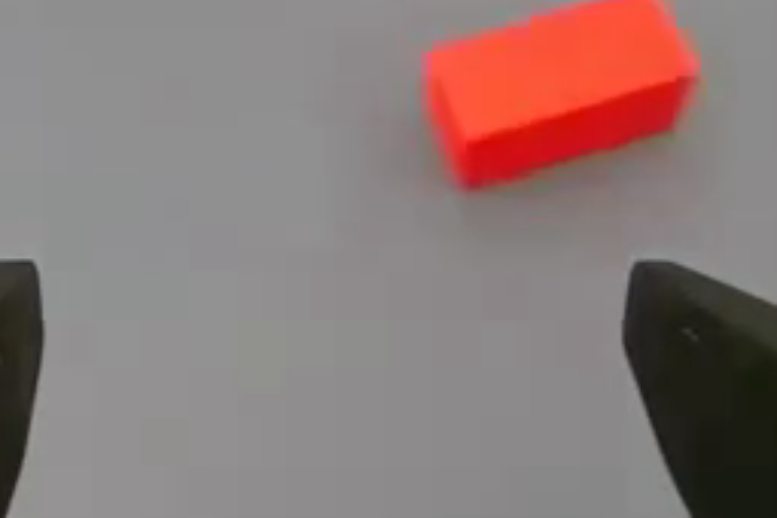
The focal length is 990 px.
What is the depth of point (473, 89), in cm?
25.7
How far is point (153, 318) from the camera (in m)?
0.27
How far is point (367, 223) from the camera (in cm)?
27.5
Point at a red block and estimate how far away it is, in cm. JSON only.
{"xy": [559, 86], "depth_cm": 25.3}
